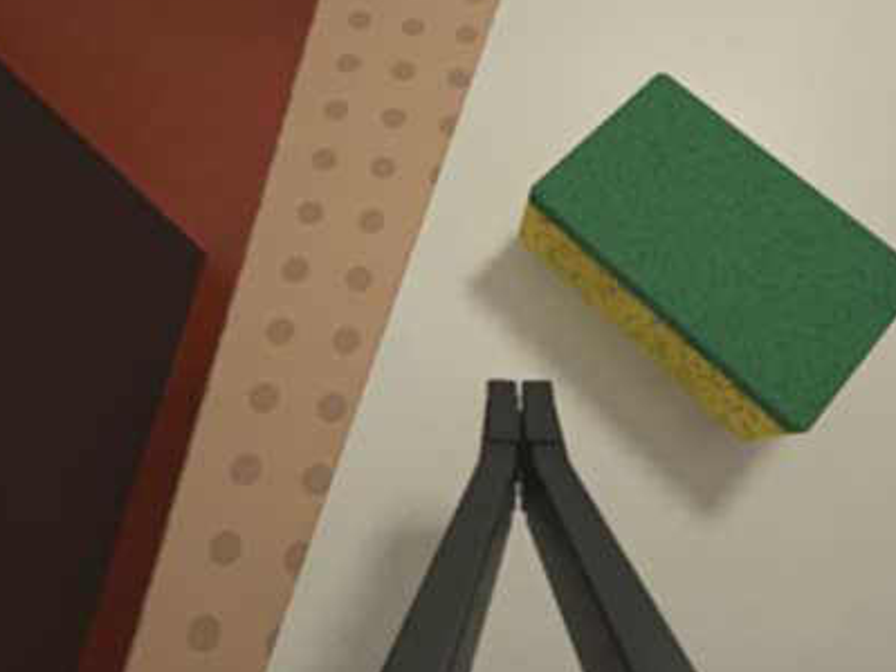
Relative to my fingers, the sponge at (717, 261) is on my right.
Straight-line range from the fingertips to the surface at (468, 304): 59mm.
To line the gripper up with the surface at (681, 331), it needs to move 49mm right.
Only counting the approach direction, the sponge at (717, 261) is forward of the fingertip plane by 41mm.
Ignoring sideways offset, the surface at (681, 331) is ahead of the fingertips along the approach axis by 25mm.
